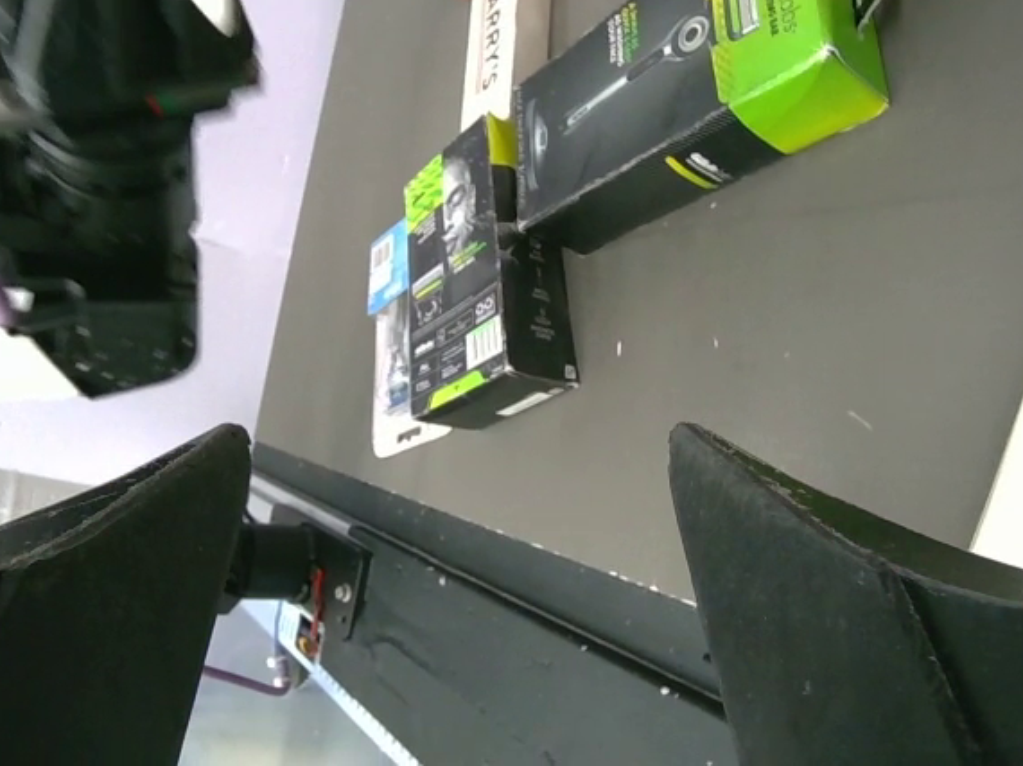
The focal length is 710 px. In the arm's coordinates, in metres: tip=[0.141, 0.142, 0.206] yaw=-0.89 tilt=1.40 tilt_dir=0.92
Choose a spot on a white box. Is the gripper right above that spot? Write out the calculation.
White box: at (508, 34)
Where the gripper would land: (887, 522)
Error right in the picture ≈ -0.159 m
Error up in the picture ≈ 0.346 m
Picture right, in the arm's axes = (cos(yaw), sin(yaw)) = (cos(-0.89), sin(-0.89)) = (0.629, -0.777)
Picture up, in the arm's axes = (-sin(yaw), cos(yaw)) = (0.777, 0.629)
Move = error right · picture right + error up · picture up = -0.159 · (0.629, -0.777) + 0.346 · (0.777, 0.629) = (0.169, 0.341) m
Goal = tip + move = (0.141, 0.142) + (0.169, 0.341) = (0.310, 0.483) m
Length of the move = √(0.169² + 0.341²) = 0.381 m
Lined up (within 0.02 m)? 0.381 ≥ 0.02, so no
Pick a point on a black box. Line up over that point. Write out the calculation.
Black box: at (494, 352)
Where the gripper would land: (887, 522)
Error right in the picture ≈ -0.164 m
Error up in the picture ≈ 0.107 m
Picture right, in the arm's axes = (cos(yaw), sin(yaw)) = (cos(-0.89), sin(-0.89)) = (0.629, -0.777)
Picture up, in the arm's axes = (-sin(yaw), cos(yaw)) = (0.777, 0.629)
Move = error right · picture right + error up · picture up = -0.164 · (0.629, -0.777) + 0.107 · (0.777, 0.629) = (-0.020, 0.195) m
Goal = tip + move = (0.141, 0.142) + (-0.020, 0.195) = (0.121, 0.337) m
Length of the move = √((-0.020)² + 0.195²) = 0.196 m
Already lined up (within 0.02 m)? 0.196 ≥ 0.02, so no
